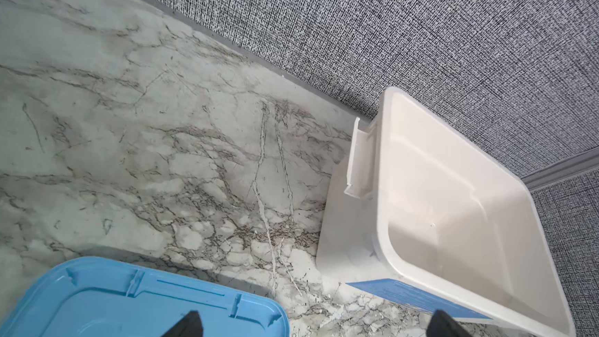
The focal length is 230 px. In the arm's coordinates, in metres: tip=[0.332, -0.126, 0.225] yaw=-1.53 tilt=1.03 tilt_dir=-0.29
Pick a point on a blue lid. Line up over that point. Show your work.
Blue lid: at (99, 306)
Going straight down, the gripper lands at: (223, 323)
Error right in the picture ≈ -0.115 m
Error up in the picture ≈ 0.014 m
Picture right, in the arm's axes = (cos(yaw), sin(yaw)) = (cos(-1.53), sin(-1.53)) = (0.041, -0.999)
Picture up, in the arm's axes = (-sin(yaw), cos(yaw)) = (0.999, 0.041)
Move = error right · picture right + error up · picture up = -0.115 · (0.041, -0.999) + 0.014 · (0.999, 0.041) = (0.009, 0.115) m
New position = tip + move = (0.332, -0.126) + (0.009, 0.115) = (0.341, -0.011) m
Distance to move = √(0.009² + 0.115²) = 0.115 m
Lined up to begin with (within 0.02 m)? 0.115 ≥ 0.02, so no
